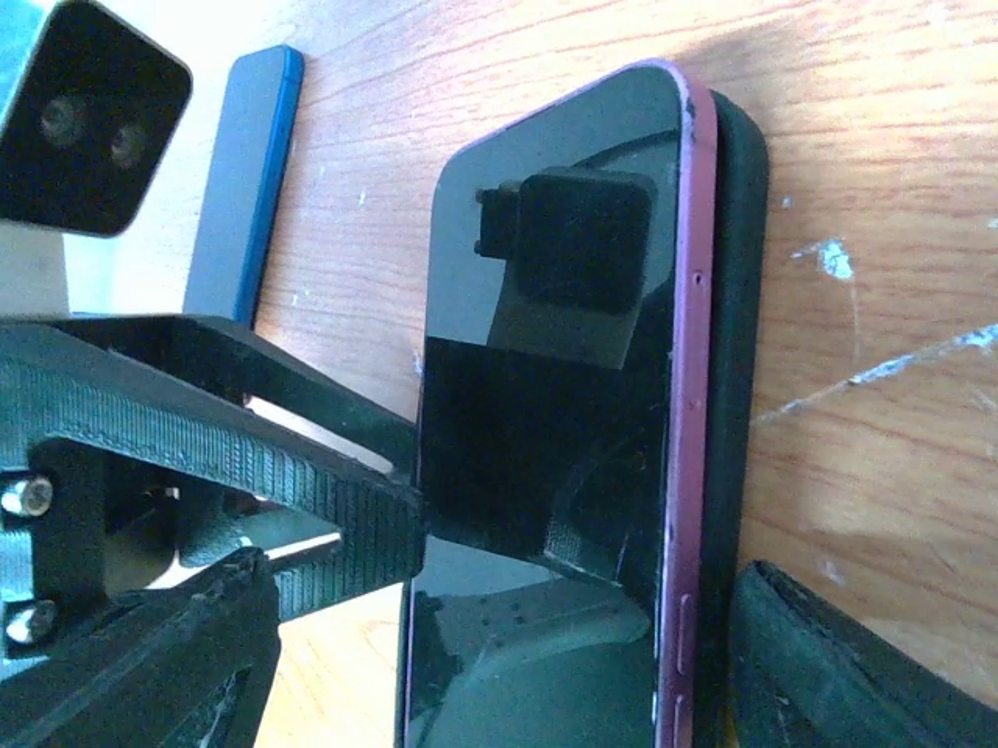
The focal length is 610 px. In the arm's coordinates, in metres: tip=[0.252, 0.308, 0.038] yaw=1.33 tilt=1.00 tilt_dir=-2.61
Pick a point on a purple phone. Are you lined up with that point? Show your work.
Purple phone: pixel (549, 608)
Going straight down, the gripper lands at: (572, 568)
Offset right in the image ≈ -0.006 m
Offset up in the image ≈ -0.008 m
Image right, in the arm's axes = (cos(yaw), sin(yaw)) = (cos(1.33), sin(1.33)) = (0.238, 0.971)
Image up, in the arm's axes = (-sin(yaw), cos(yaw)) = (-0.971, 0.238)
Move = offset right · image right + offset up · image up = -0.006 · (0.238, 0.971) + (-0.008) · (-0.971, 0.238) = (0.006, -0.008) m
Goal = tip + move = (0.252, 0.308) + (0.006, -0.008) = (0.258, 0.300) m
Length of the move = √(0.006² + (-0.008)²) = 0.010 m
Lined up (within 0.02 m)? 0.010 < 0.02, so yes
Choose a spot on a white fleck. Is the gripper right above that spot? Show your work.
White fleck: pixel (830, 569)
Going straight down, the gripper lands at: (572, 568)
Offset right in the image ≈ 0.036 m
Offset up in the image ≈ 0.003 m
Image right, in the arm's axes = (cos(yaw), sin(yaw)) = (cos(1.33), sin(1.33)) = (0.238, 0.971)
Image up, in the arm's axes = (-sin(yaw), cos(yaw)) = (-0.971, 0.238)
Move = offset right · image right + offset up · image up = 0.036 · (0.238, 0.971) + 0.003 · (-0.971, 0.238) = (0.006, 0.036) m
Goal = tip + move = (0.252, 0.308) + (0.006, 0.036) = (0.258, 0.344) m
Length of the move = √(0.006² + 0.036²) = 0.036 m
Lined up (within 0.02 m)? 0.036 ≥ 0.02, so no
